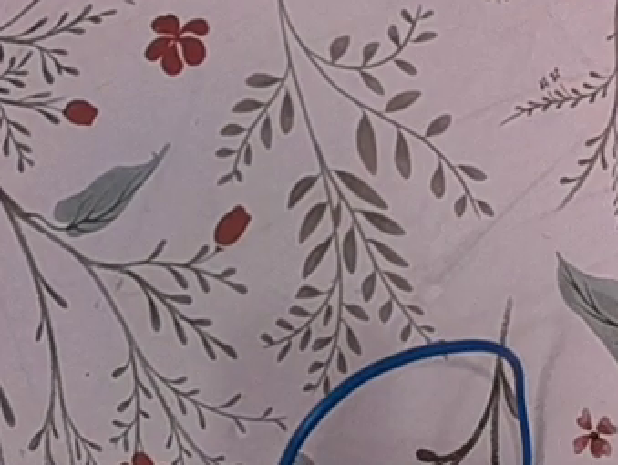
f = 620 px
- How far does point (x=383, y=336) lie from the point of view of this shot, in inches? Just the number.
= 5.1
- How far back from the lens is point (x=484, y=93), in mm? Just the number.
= 134
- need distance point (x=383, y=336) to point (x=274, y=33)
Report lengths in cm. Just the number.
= 7.4
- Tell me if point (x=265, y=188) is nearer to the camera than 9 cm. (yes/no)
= No.
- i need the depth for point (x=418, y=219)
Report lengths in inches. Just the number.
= 5.2
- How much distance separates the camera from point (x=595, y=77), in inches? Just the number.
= 5.2
